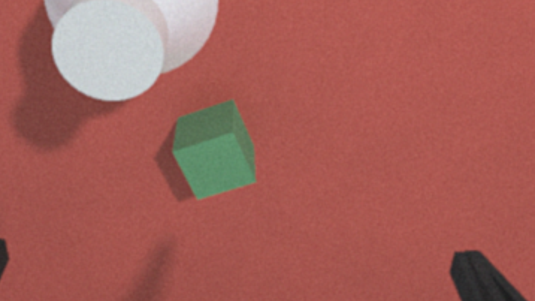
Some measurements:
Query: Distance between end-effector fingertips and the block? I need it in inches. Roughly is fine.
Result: Right now, the block is 7 in from the gripper tips.
